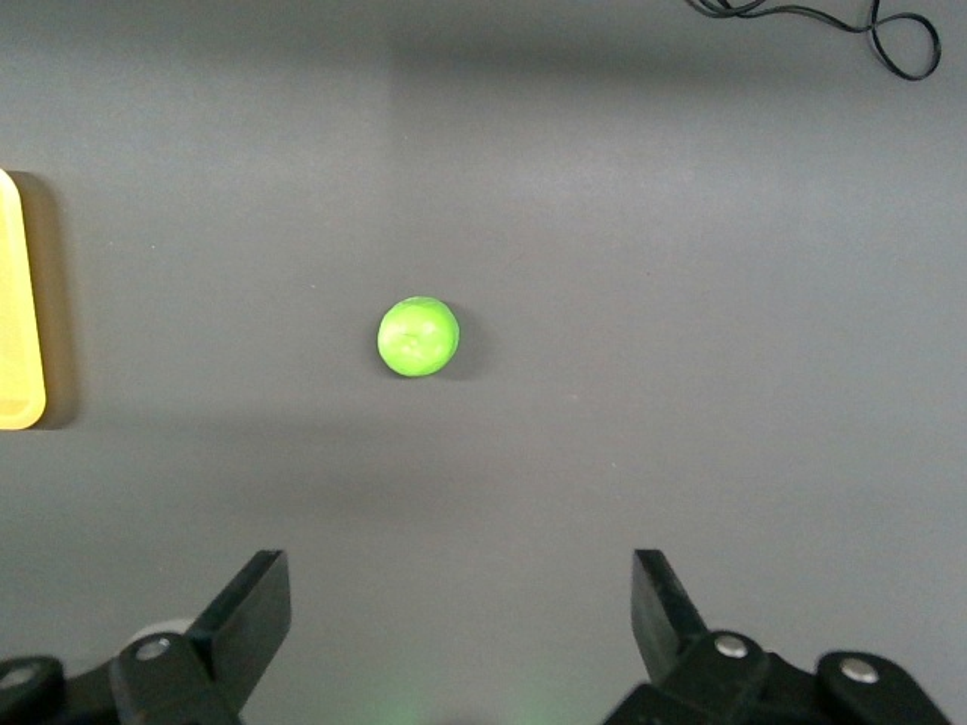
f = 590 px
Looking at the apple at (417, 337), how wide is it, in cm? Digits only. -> 8.0
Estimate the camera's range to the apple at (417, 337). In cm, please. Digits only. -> 53.0
